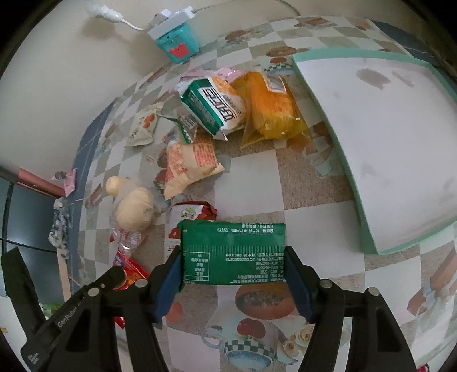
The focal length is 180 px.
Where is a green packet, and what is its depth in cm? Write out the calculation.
Location: (222, 253)
Edge pixels: (229, 284), (231, 222)
Apparent size = √((231 - 229)² + (284 - 222)²) = 62 px
Physical size ≈ 4.0 cm
Depth = focal length × physical size / apparent size = 180 × 4.0 / 62 = 11.6 cm
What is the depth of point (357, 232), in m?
0.12
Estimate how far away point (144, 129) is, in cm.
23.6
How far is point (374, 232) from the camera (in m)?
0.11
